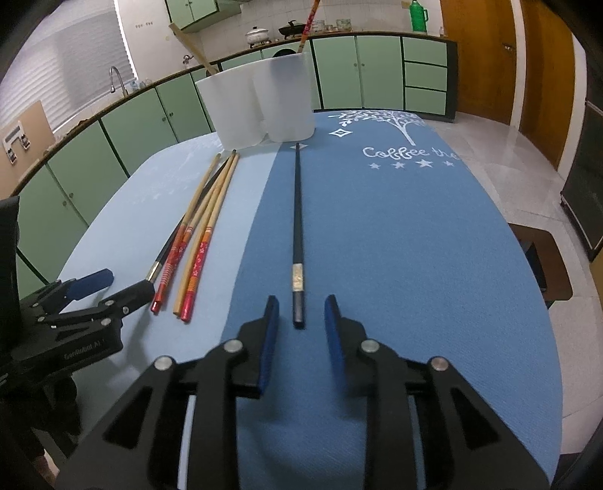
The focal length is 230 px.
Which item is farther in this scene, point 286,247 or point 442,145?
point 442,145

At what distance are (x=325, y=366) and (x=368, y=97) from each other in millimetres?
2118

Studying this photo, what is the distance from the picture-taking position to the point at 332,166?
23.4 centimetres

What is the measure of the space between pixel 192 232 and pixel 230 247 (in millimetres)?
54

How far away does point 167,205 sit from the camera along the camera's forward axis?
0.829 feet

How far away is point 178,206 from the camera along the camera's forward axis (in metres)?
0.24

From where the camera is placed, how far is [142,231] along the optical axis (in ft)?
0.75

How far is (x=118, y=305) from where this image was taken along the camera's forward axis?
11.8 centimetres

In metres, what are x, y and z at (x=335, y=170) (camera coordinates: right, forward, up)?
(0.035, 0.229, 0.079)

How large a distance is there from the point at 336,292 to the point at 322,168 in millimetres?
148

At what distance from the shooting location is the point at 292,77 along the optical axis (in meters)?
0.23

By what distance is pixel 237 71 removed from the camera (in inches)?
8.70

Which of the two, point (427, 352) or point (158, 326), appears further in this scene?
point (158, 326)

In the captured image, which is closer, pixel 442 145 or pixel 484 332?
pixel 484 332

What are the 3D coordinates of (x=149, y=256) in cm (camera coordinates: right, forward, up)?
(-15.3, 19.5, -0.9)

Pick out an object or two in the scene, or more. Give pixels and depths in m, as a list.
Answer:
- white holder (260, 102): 0.261 m
- worktop (396, 245): 0.153 m
- lone black chopstick (298, 234): 0.170 m

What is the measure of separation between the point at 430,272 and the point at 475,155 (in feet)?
5.28

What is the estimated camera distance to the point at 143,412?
41 millimetres
